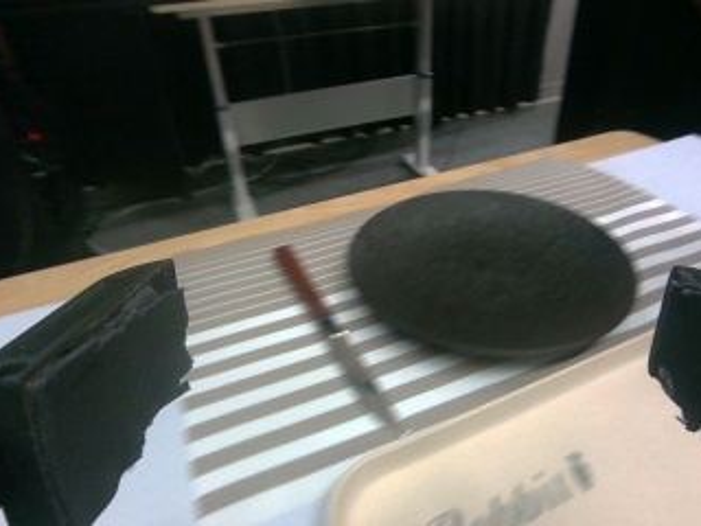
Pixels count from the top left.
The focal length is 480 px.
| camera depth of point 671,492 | 0.22 m |
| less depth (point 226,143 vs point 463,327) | point 463,327 |
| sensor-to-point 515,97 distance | 2.52 m |
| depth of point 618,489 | 0.22 m |
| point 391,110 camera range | 1.82 m |
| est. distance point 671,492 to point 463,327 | 0.14 m |
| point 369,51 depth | 2.04 m |
